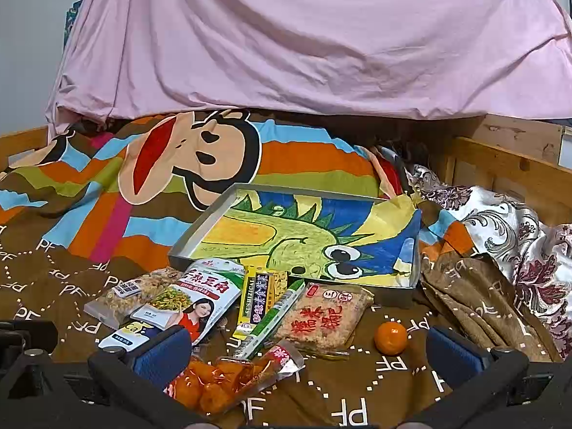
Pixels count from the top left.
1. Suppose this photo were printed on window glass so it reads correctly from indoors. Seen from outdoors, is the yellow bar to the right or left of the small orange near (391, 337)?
right
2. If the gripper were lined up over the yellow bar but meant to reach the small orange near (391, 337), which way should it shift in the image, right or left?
right
